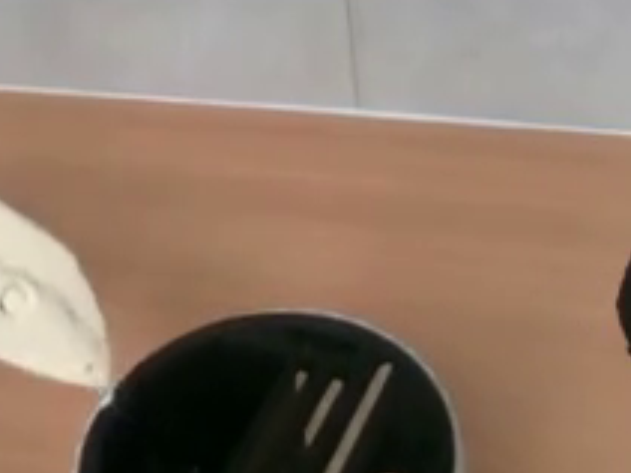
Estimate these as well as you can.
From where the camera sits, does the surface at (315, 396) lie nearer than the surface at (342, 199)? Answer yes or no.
Yes.
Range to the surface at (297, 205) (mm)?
822 mm.
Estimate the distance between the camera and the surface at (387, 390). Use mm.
373 mm.
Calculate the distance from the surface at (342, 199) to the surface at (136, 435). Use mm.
465 mm.
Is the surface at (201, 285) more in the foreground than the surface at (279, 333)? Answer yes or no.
No.
